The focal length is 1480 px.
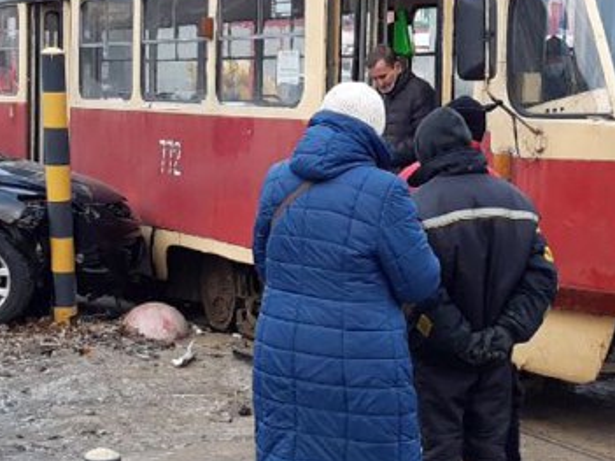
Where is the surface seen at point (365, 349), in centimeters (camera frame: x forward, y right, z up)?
(467, 18, -38)

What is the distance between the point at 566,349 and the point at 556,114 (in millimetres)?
1193

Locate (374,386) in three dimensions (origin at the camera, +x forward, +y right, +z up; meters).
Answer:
(4.68, 0.21, -0.49)

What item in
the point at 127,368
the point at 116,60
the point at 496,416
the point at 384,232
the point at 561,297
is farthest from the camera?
the point at 116,60

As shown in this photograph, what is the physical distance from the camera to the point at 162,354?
32.2 ft

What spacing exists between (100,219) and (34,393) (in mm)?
2484

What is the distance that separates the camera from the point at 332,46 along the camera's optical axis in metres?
9.13

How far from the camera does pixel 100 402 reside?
844 cm

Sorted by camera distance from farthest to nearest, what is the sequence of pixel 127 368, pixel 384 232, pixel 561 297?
pixel 127 368 > pixel 561 297 > pixel 384 232

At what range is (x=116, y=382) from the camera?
890 centimetres

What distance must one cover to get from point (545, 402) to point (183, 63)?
3717mm

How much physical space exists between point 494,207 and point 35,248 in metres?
5.85

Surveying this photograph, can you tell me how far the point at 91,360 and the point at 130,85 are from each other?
280 centimetres

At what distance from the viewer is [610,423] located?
8433 millimetres

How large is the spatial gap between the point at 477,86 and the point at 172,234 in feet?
11.7

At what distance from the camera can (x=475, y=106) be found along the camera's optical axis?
6.08 meters

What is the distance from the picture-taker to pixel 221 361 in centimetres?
971

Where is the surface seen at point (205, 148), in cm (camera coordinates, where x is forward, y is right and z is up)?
(1041, -72, 58)

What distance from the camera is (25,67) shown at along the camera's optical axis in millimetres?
13386

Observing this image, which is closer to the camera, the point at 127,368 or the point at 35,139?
the point at 127,368

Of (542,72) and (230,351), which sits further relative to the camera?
(230,351)

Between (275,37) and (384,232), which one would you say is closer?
(384,232)

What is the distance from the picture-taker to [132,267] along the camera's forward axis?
11.3m
